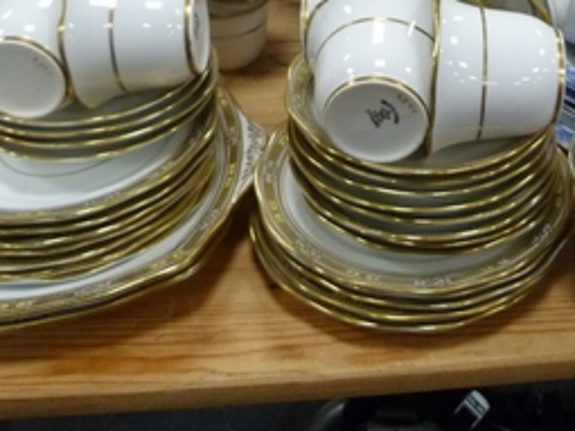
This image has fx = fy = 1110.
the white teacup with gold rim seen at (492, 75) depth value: 521 mm
